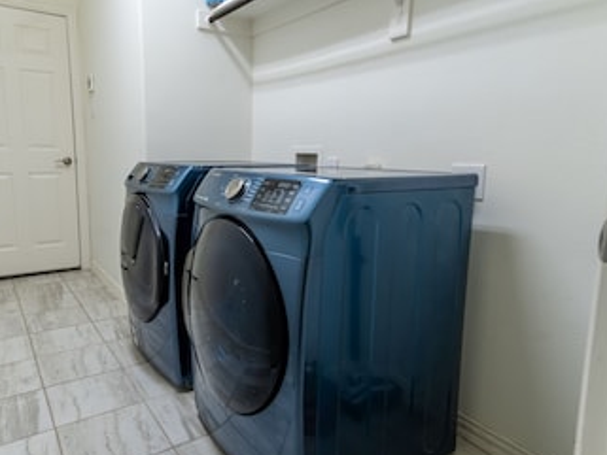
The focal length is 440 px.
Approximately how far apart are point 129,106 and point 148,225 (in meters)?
0.96

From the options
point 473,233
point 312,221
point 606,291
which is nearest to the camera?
point 606,291

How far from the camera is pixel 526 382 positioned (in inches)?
59.2

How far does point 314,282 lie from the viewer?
1081 mm

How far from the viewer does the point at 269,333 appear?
1.15 metres

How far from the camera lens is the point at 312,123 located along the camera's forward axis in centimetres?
214

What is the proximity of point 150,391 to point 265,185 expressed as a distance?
3.89ft

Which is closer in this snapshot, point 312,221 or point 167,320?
point 312,221

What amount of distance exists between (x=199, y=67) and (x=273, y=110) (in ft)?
1.52

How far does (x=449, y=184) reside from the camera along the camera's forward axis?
53.9 inches

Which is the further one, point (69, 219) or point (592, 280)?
point (69, 219)

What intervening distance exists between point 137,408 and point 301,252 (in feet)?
3.74

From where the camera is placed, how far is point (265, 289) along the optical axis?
1138mm

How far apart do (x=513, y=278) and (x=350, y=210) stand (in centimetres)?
70

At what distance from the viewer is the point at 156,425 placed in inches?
63.7

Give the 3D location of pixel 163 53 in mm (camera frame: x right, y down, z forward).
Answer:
(-738, -901, 2197)

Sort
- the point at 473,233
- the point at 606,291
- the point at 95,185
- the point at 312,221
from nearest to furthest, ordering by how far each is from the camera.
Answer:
the point at 606,291, the point at 312,221, the point at 473,233, the point at 95,185

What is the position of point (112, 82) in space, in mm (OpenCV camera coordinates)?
(-1198, -904, 2599)

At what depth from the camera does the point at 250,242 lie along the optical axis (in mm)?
1168

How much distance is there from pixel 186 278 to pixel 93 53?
7.26 feet

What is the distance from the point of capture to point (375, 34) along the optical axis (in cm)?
181

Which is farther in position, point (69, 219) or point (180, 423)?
point (69, 219)

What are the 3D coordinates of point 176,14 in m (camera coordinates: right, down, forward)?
(-0.67, -1.11, 2.21)
